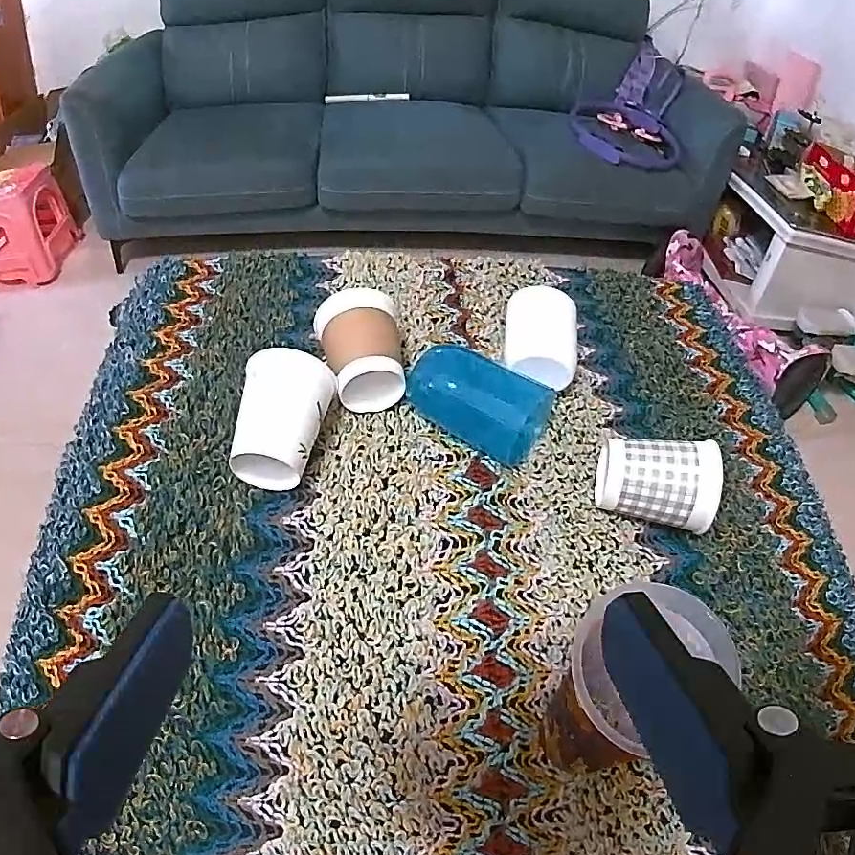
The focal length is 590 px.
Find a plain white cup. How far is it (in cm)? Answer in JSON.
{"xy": [541, 335], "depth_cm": 47.3}
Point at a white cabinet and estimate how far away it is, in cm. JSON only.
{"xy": [805, 250], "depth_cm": 136.3}
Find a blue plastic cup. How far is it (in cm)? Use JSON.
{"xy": [477, 399], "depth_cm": 41.9}
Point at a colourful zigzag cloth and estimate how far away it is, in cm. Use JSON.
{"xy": [390, 663], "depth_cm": 34.2}
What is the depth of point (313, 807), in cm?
28.1
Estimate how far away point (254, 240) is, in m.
1.60
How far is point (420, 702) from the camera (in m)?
0.33
